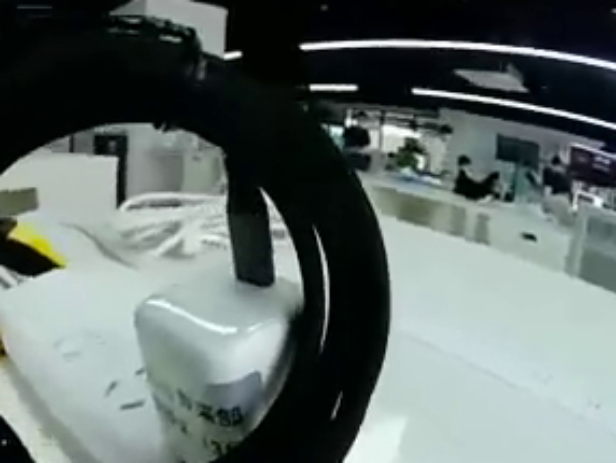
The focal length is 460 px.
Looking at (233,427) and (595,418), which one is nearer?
(233,427)

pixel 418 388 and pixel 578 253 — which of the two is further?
pixel 578 253

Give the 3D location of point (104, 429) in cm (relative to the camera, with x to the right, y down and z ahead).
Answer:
(-6.6, 6.4, 12.9)

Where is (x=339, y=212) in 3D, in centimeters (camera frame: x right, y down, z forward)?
(0.6, -0.4, 8.5)

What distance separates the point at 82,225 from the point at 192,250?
20.3 centimetres

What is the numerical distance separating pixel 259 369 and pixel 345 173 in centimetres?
4.7

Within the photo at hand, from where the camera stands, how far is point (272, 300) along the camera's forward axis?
0.107 m

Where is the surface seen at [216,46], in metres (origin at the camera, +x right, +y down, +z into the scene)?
(-0.913, -2.100, 4.730)

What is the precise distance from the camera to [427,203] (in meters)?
2.612

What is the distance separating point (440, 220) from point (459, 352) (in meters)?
2.397

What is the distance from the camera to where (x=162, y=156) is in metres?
4.254

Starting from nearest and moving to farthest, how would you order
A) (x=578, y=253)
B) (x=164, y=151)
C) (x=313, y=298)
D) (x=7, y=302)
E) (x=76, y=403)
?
(x=313, y=298) < (x=76, y=403) < (x=7, y=302) < (x=578, y=253) < (x=164, y=151)

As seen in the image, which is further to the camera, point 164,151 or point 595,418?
point 164,151

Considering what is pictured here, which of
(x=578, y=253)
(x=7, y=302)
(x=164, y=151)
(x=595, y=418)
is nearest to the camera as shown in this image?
(x=7, y=302)

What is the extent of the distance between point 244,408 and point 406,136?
5347 millimetres

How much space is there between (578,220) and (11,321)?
1397 mm

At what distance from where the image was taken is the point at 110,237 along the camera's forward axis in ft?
1.530

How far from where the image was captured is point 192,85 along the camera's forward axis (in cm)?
7.2

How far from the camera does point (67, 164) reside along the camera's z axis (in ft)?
6.245

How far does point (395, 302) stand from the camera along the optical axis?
1.358ft

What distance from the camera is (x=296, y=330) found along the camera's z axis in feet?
0.336

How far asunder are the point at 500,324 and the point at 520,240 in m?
1.858

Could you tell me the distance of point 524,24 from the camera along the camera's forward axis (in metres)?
3.750
